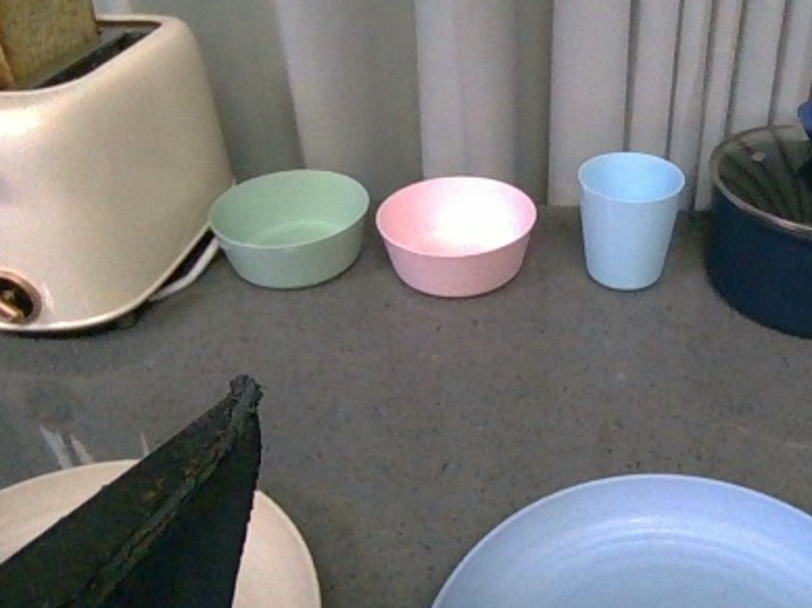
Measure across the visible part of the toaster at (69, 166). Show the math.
Actual span ≈ 15.3 cm
Edges: (40, 83), (122, 316)
Apparent span = √((122 − 40)² + (316 − 83)²) = 247 px
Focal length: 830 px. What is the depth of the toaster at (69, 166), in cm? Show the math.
Depth = focal length × actual span ÷ apparent span = 830 × 15.3 ÷ 247 = 51.4 cm
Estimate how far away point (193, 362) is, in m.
0.525
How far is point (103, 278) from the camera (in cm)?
52.6
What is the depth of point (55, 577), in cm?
6.7
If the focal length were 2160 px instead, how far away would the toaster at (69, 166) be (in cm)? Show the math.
Depth = focal length × actual span ÷ apparent span = 2160 × 15.3 ÷ 247 = 133.8 cm
